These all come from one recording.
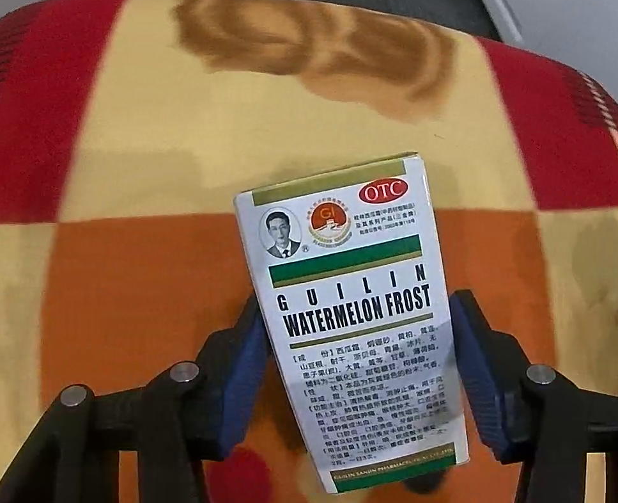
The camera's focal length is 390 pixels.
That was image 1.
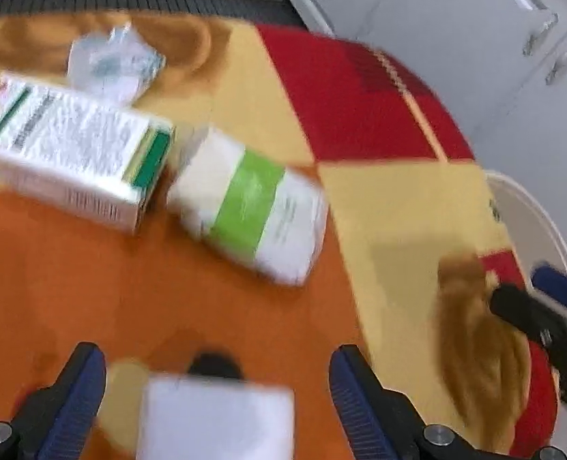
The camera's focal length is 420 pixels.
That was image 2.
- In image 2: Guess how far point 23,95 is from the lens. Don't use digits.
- seventeen centimetres
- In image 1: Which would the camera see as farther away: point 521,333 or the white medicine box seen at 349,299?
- point 521,333
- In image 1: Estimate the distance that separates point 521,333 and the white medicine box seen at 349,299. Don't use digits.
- twelve centimetres
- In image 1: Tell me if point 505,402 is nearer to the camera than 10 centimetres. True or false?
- true
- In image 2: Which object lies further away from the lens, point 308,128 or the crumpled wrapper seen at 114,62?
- point 308,128
